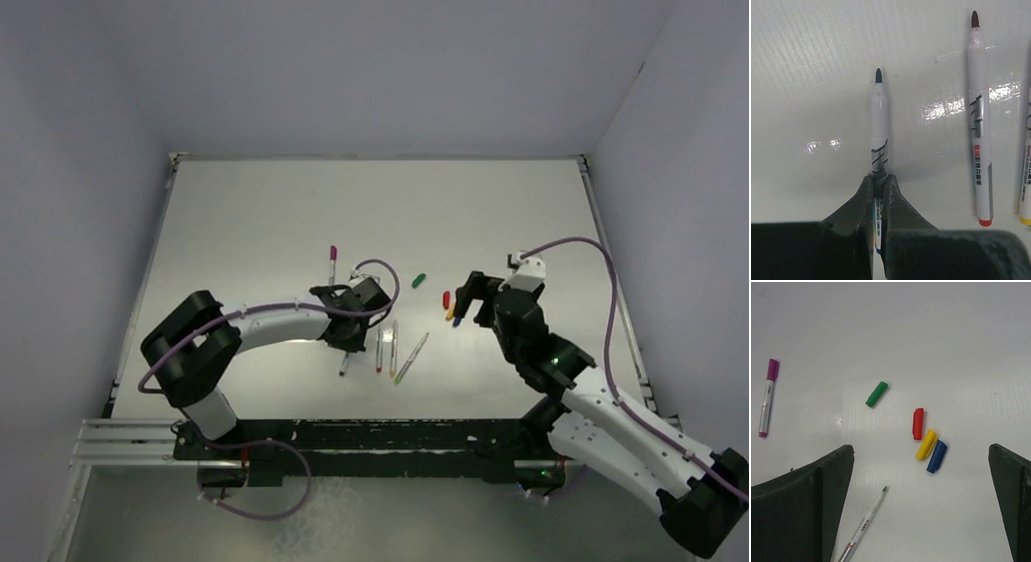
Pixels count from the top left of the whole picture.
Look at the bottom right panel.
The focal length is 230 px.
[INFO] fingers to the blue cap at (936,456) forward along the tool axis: 6.7 cm.
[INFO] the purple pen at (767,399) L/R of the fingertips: Left.
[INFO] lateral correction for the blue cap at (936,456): Right: 1.9 cm.
